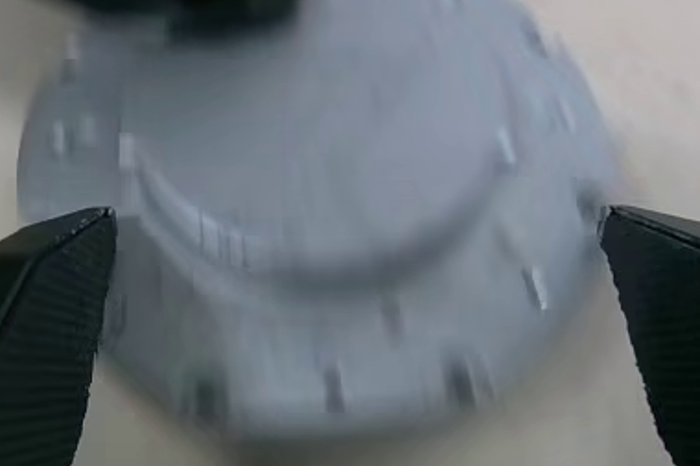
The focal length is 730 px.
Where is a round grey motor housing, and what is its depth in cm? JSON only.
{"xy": [358, 192], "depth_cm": 10.8}
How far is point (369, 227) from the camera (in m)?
0.10
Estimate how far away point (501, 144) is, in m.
0.11
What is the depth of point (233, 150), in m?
0.11
